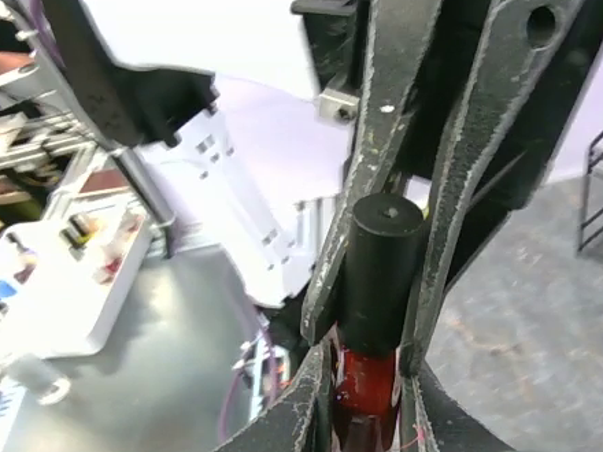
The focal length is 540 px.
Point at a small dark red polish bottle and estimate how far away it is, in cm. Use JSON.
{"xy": [384, 248], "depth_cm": 10.1}
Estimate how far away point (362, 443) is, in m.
0.126
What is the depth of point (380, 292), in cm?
10.8
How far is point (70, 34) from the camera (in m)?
0.351
